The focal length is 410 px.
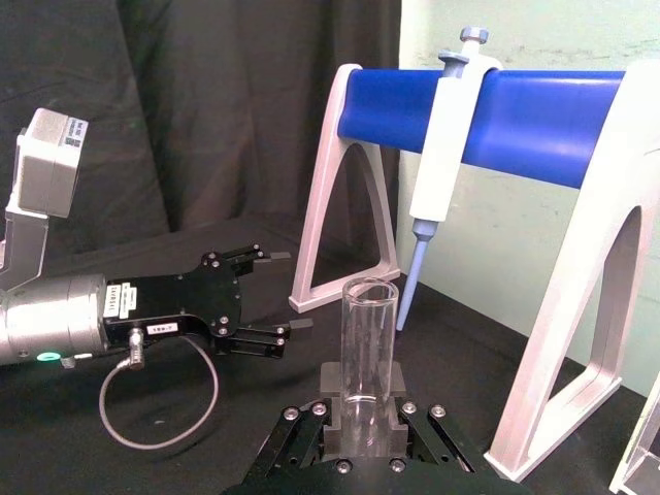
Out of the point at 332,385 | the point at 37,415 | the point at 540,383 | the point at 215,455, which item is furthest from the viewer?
the point at 37,415

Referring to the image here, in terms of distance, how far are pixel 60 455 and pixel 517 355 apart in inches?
16.65

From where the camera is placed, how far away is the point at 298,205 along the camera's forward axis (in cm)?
82.3

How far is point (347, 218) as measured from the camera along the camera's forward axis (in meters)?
0.942

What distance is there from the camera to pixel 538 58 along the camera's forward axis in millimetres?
629

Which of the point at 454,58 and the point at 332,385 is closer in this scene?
the point at 332,385

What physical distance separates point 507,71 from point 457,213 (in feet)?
1.936

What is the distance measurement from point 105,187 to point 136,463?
458 mm

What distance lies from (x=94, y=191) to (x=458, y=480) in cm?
67.4

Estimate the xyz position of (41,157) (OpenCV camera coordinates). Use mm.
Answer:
(-135, -43, 189)

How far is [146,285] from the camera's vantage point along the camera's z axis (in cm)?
30.5

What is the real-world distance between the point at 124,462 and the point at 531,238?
0.703 meters

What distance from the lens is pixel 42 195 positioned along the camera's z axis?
20.0cm

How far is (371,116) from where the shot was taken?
39.2cm

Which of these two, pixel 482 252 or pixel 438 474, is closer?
pixel 438 474

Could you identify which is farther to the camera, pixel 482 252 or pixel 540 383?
pixel 482 252

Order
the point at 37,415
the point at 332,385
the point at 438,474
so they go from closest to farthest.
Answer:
the point at 438,474
the point at 332,385
the point at 37,415

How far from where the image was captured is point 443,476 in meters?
0.093

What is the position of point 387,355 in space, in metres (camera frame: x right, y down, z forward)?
(0.020, 0.036, 0.138)

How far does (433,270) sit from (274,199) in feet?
1.358

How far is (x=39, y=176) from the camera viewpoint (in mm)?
194

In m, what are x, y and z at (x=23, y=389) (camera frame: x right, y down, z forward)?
(-0.288, 0.133, 0.378)

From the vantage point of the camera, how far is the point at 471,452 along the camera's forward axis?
118 millimetres
